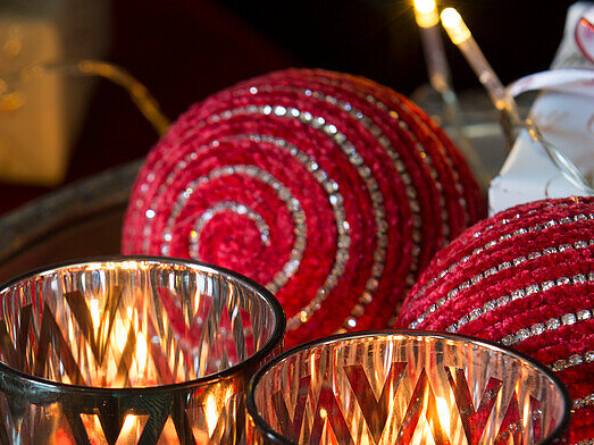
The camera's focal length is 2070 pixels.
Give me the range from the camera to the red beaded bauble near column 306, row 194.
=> 0.544 m.
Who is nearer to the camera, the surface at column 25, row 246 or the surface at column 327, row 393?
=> The surface at column 327, row 393.
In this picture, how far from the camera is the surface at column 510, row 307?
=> 0.478 m.
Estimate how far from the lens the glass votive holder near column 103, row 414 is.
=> 0.452 m.
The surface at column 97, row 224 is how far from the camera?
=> 0.685 m.
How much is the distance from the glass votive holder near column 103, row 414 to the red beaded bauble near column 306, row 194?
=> 0.121 m.
